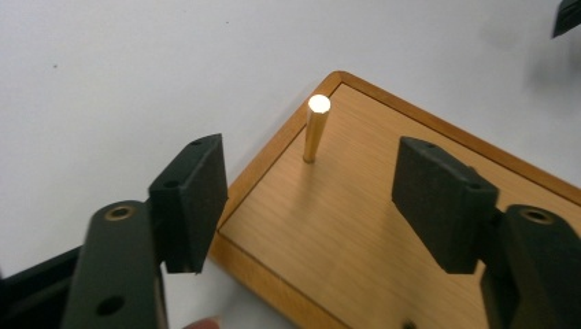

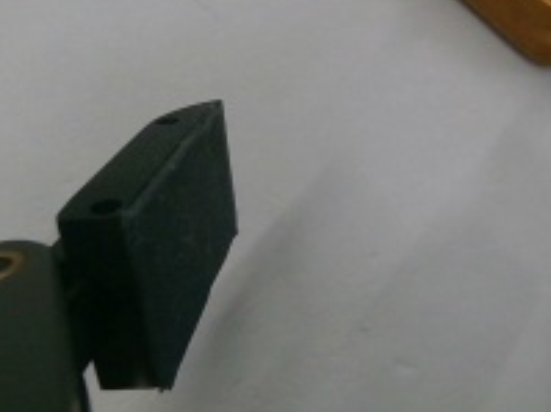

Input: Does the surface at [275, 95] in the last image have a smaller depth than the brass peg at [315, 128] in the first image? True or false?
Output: False.
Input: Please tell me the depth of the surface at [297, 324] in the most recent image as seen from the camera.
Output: 11.7 cm.
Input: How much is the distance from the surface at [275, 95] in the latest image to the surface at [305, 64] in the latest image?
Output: 1.1 cm.
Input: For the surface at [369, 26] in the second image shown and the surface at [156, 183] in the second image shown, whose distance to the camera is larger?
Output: The surface at [369, 26] in the second image shown.
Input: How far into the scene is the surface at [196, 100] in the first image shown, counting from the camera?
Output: 18.2 cm.
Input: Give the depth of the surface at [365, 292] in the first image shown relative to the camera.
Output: 11.0 cm.
